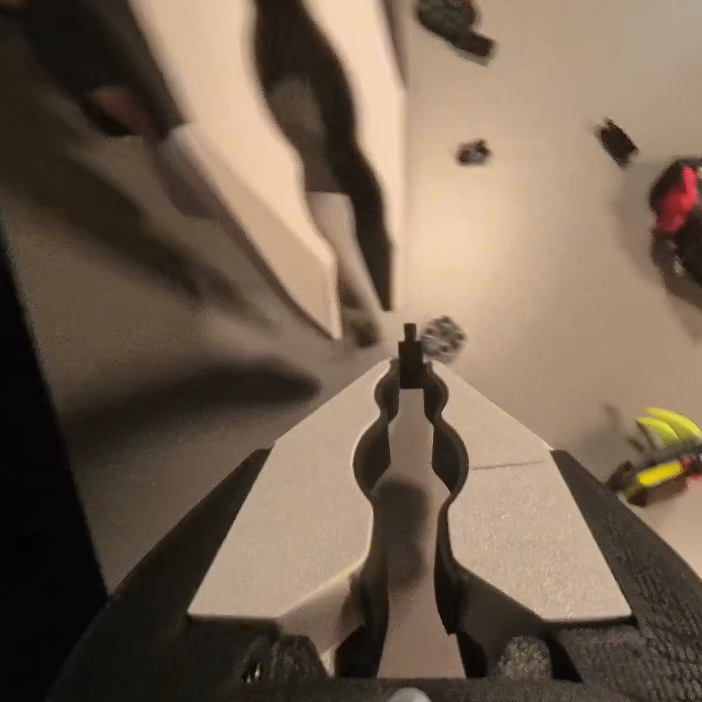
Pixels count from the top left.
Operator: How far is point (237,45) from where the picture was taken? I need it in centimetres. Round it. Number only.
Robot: 11
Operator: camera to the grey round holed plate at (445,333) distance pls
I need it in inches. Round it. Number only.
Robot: 6
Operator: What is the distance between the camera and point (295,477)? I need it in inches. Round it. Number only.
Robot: 4
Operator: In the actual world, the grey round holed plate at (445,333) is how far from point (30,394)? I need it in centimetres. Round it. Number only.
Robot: 16
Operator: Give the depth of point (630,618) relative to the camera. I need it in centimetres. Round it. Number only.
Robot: 5
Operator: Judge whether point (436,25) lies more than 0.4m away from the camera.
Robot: No.
